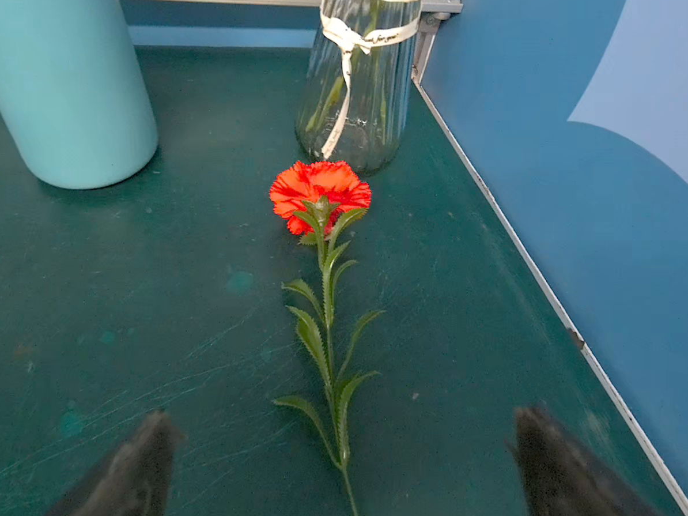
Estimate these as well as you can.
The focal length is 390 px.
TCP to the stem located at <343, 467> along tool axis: 7.3 cm
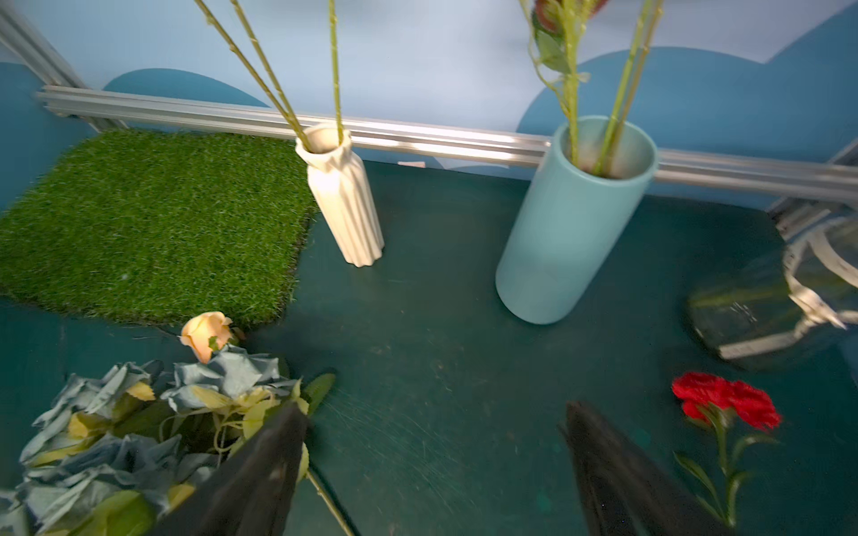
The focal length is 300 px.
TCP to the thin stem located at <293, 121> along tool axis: 22.3 cm
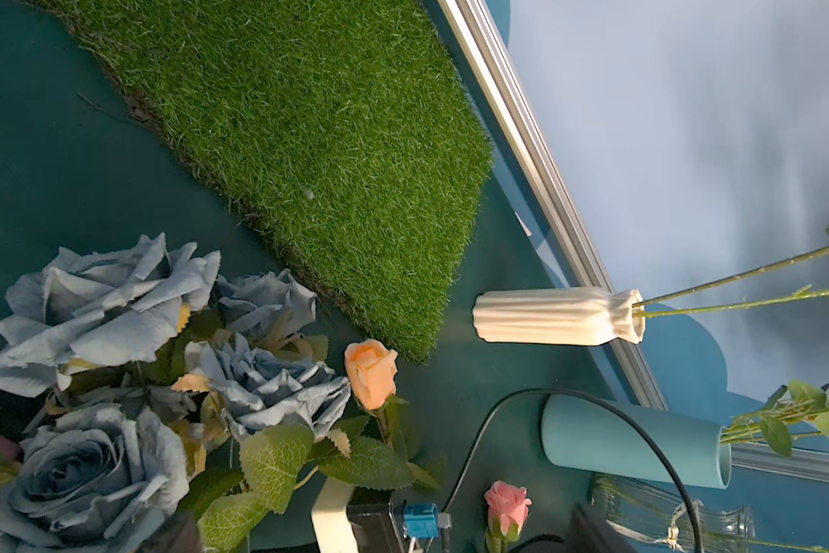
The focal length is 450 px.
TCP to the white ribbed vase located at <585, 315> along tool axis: 31.7 cm
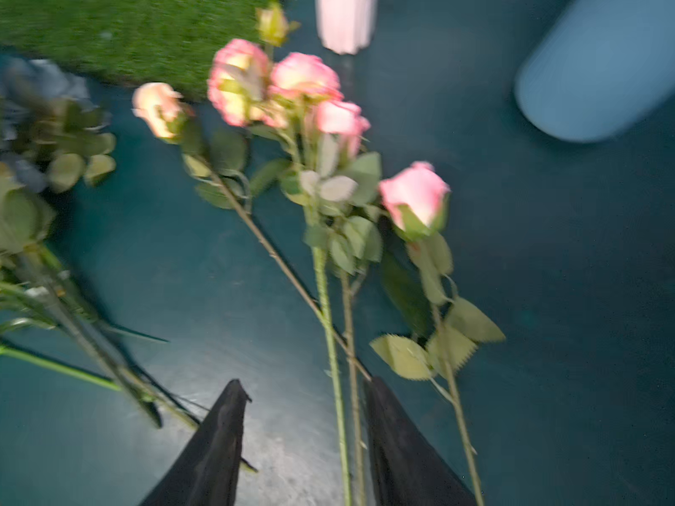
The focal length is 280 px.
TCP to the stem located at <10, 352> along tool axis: 14.5 cm
